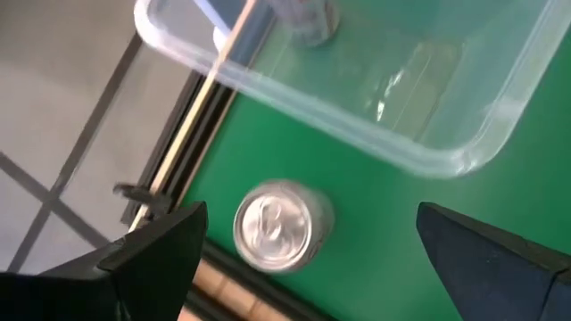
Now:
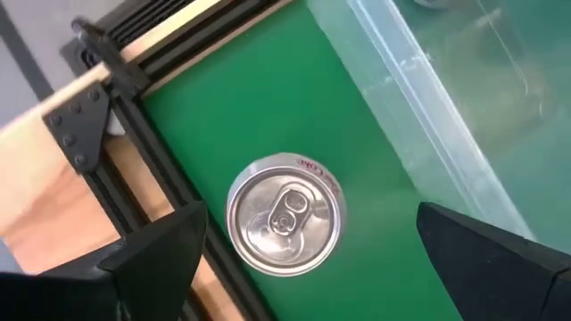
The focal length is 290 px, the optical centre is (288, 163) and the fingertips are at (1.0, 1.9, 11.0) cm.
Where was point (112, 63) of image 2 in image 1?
[147, 200]
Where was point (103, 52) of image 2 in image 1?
[139, 197]
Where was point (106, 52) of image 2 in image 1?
[141, 196]
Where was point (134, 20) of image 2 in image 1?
[152, 167]
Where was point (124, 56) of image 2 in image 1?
[152, 192]
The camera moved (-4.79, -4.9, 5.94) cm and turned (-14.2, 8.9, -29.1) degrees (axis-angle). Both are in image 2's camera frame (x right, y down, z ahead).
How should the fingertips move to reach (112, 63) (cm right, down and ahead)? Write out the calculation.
Match in image 1: (147, 200)
Lens distortion: small
Without the rotation = (147, 200) rotated by (14.2, -8.9, 29.1) degrees = (101, 35)
Disparity in y = 35 − 63 = -28 px
Pixels from centre = 35 − 163 = -128 px
Depth = (focal length × move down − pixels from centre × move ahead) / disparity = (290 × (-4.9) − (-128) × 5.94) / (-28) = (-1421 − (-760.32)) / (-28) = -660.68 / (-28) = 23.6 cm
Right of the camera = (x − centre x) × depth / focal length = (112 − 288) × 23.6 / 290 = -14.3 cm
Down from the camera = (y − centre y) × depth / focal length = (63 − 163) × 23.6 / 290 = -8.1 cm
From the fingertips = (right, down, depth) − fingertips = (-14.3, -8.1, 23.6) − (1.0, 1.9, 11.0) = (-15.3, -10.0, 12.6) cm
Between the fingers? no
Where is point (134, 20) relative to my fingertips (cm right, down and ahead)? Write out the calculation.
Match in image 1: (152, 167)
Lens distortion: small, but there's too little parallax to triangulate reliably
Depth ≈ 25.6 cm
Right of the camera ≈ -13.8 cm
Down from the camera ≈ -12.8 cm
From the fingertips = (right, down, depth) − fingertips = (-13.8, -12.8, 25.6) − (1.0, 1.9, 11.0) = (-14.8, -14.7, 14.6) cm
Between the fingers? no
